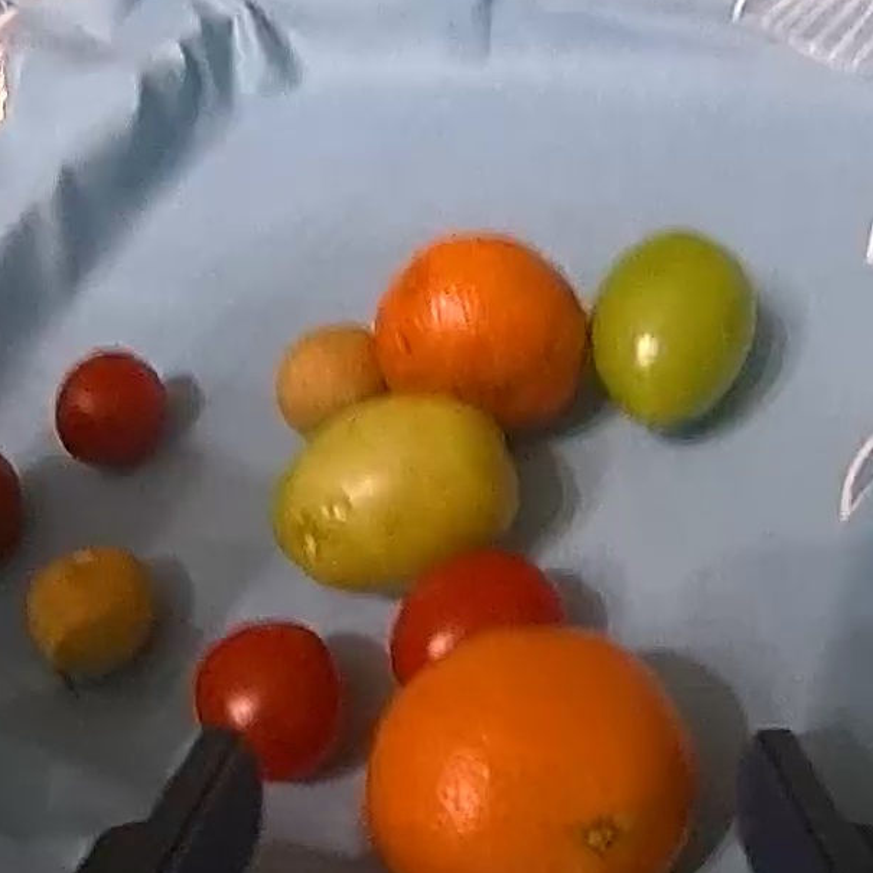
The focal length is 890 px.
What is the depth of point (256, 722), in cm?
13.8
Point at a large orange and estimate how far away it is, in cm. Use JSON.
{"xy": [528, 784], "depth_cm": 10.5}
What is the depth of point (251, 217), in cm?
25.4
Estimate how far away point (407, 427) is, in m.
0.152
